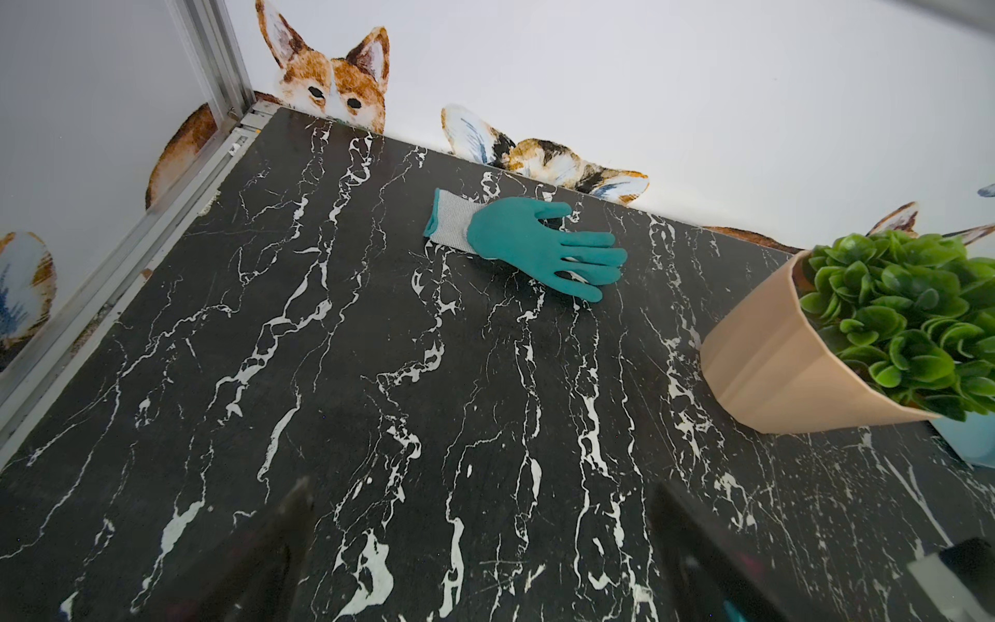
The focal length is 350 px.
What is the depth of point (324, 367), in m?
0.285
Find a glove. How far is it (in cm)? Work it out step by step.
Pixel: (499, 229)
Edge pixels: (435, 197), (618, 269)
Size in pixels = √((618 − 435)² + (269 − 197)²) = 197 px
Real size ≈ 21.4 cm
Distance = focal length × real size / size in pixels = 350 × 21.4 / 197 = 38.0 cm
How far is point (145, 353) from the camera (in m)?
0.262
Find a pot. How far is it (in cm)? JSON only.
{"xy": [779, 381], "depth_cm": 28.0}
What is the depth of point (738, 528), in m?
0.292
